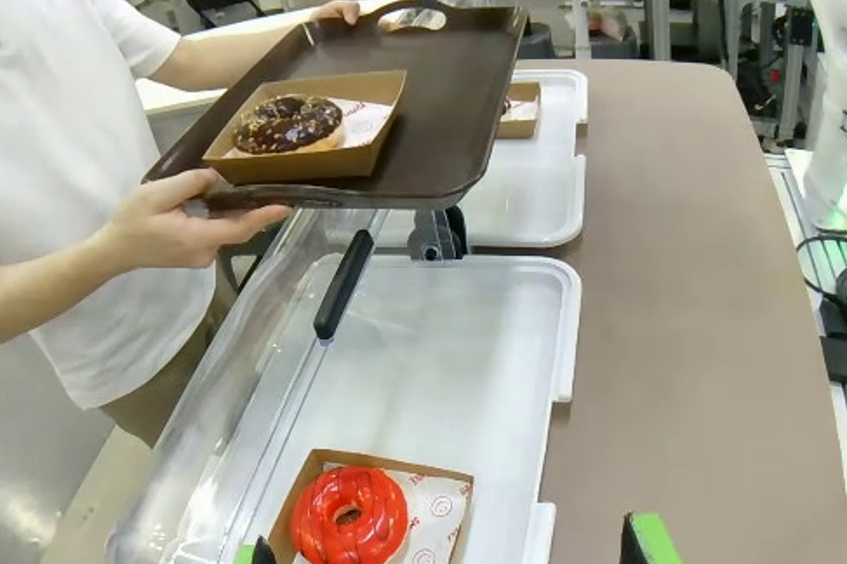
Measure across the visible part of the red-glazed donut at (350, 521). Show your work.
True span ≈ 8.9 cm
Edge pixels: (293, 520), (407, 520)
Apparent span = 407 - 293 = 114 px
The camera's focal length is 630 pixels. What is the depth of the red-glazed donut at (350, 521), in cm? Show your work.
Distance from the camera = focal length * true span / apparent span = 630 * 8.9 / 114 = 49.2 cm
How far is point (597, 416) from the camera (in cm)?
52.6
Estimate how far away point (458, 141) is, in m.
0.504
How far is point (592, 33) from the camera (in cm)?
227.0
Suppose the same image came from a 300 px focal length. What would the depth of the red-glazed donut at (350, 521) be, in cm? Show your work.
Distance from the camera = focal length * true span / apparent span = 300 * 8.9 / 114 = 23.4 cm
